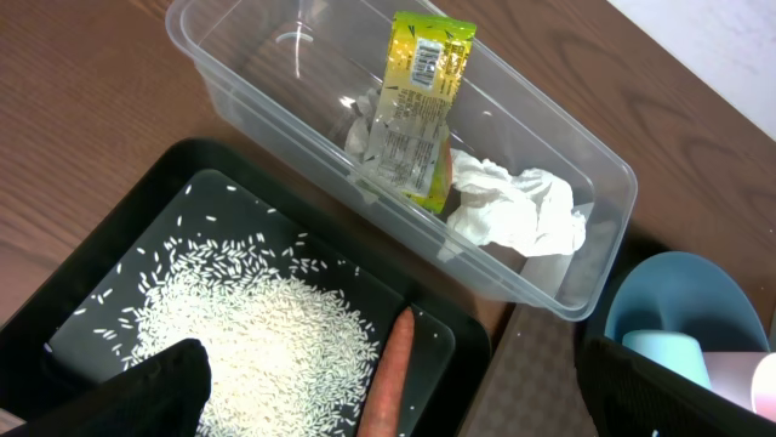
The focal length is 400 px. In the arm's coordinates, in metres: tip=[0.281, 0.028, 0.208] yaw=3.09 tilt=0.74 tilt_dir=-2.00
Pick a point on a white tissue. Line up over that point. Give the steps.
White tissue: pixel (513, 213)
Going straight down, the gripper lands at: (297, 321)
Offset right in the picture ≈ 0.153 m
Offset up in the picture ≈ 0.084 m
Picture right, in the arm's axes = (cos(yaw), sin(yaw)) = (cos(3.09), sin(3.09)) = (-0.999, 0.052)
Picture up, in the arm's axes = (-sin(yaw), cos(yaw)) = (-0.052, -0.999)
Move = offset right × picture right + offset up × picture up = 0.153 × (-0.999, 0.052) + 0.084 × (-0.052, -0.999) = (-0.157, -0.076) m
New position = tip + move = (0.281, 0.028) + (-0.157, -0.076) = (0.124, -0.048) m
Length of the move = √((-0.157)² + (-0.076)²) = 0.174 m
Already lined up (within 0.02 m)? 0.174 ≥ 0.02, so no
